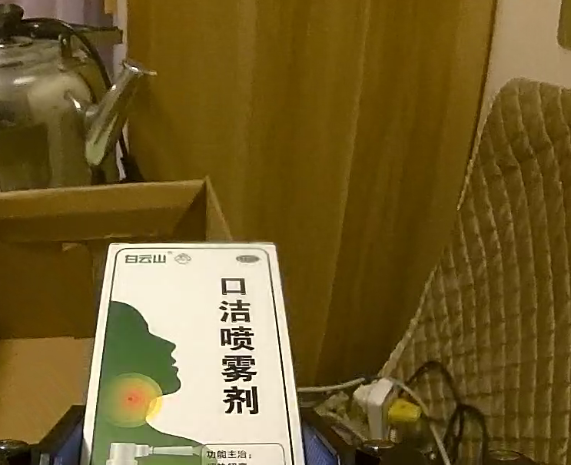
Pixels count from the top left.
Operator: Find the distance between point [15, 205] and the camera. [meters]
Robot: Roughly 0.357 meters.
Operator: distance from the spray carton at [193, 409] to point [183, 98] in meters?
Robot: About 0.594 meters, straight-line.
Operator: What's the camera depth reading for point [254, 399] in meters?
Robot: Around 0.126 meters.
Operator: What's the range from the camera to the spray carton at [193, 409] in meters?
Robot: Roughly 0.122 meters from the viewpoint.
